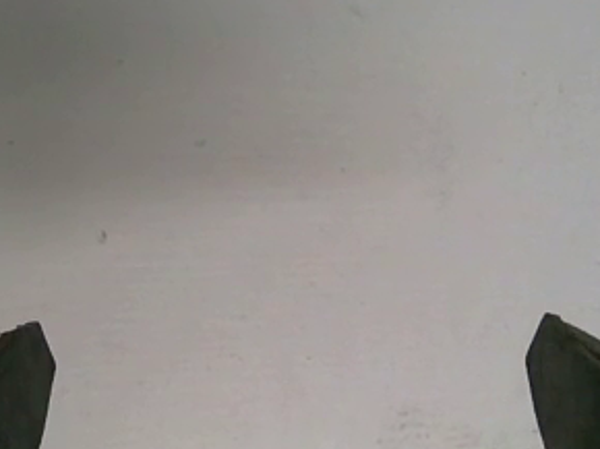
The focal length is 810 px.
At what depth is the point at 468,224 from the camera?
306 mm

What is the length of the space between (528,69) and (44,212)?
0.626 ft

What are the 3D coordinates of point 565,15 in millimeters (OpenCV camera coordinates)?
(104, -83, 328)

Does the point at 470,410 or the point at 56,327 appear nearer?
the point at 56,327

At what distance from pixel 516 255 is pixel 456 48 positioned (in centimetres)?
8.1

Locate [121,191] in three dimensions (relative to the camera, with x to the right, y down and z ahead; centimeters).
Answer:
(-5.8, -1.1, 25.8)

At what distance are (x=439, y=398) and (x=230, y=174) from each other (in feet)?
0.364

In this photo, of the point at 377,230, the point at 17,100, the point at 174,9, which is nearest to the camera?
the point at 17,100

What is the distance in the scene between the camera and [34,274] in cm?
24.7

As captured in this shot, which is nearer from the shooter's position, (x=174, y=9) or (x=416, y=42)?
(x=174, y=9)

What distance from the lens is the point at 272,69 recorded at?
11.03 inches

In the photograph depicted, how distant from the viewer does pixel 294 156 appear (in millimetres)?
282

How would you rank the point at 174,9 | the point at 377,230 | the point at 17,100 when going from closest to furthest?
the point at 17,100 → the point at 174,9 → the point at 377,230

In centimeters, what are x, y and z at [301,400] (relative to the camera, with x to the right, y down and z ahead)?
(0.0, 6.0, 27.7)

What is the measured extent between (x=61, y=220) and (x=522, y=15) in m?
0.193

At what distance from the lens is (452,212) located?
0.303 metres

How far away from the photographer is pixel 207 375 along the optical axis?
26.5cm

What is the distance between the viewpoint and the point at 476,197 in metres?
0.308

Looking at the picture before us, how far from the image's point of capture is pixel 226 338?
0.881ft

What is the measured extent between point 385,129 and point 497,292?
0.245ft

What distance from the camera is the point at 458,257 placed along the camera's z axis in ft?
0.995

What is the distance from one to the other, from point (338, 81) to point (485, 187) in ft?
0.228

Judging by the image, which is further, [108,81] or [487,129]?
[487,129]
